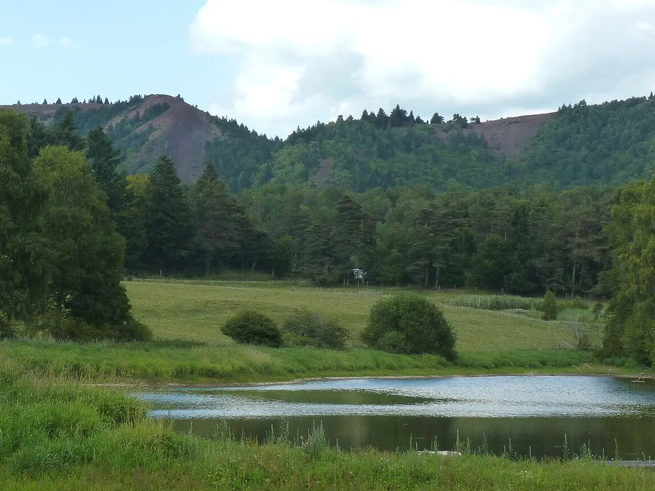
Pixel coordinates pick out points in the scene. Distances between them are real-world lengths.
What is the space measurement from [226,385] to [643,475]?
37.4 meters

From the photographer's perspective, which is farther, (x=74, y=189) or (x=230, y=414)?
(x=74, y=189)

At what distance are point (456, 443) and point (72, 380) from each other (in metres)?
10.6

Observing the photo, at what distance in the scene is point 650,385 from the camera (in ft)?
233

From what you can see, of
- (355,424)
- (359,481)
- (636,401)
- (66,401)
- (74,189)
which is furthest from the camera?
(74,189)

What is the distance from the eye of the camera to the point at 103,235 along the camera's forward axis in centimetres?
7362

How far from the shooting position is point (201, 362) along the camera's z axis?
195ft

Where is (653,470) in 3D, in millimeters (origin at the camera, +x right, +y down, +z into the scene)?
(7018, 4860, 24324)

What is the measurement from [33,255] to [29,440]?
1664 inches

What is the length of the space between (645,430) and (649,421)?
4121mm

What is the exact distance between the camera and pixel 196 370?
192ft

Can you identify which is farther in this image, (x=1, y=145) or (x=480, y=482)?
(x=1, y=145)

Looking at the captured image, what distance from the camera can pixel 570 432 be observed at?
37.1 meters

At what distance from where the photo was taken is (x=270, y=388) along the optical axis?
5808cm

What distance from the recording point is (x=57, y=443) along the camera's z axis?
21527 millimetres

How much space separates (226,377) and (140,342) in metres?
10.5

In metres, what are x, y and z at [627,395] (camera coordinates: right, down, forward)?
(16.05, 8.04, 60.42)

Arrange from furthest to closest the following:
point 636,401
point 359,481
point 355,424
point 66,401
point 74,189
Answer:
point 74,189
point 636,401
point 355,424
point 66,401
point 359,481

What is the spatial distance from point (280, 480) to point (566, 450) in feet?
35.3

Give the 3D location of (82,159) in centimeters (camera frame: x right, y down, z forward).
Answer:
(-1648, -577, 7461)

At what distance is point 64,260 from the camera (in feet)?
231

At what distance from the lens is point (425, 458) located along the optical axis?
75.7 feet

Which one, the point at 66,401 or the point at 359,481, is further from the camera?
the point at 66,401
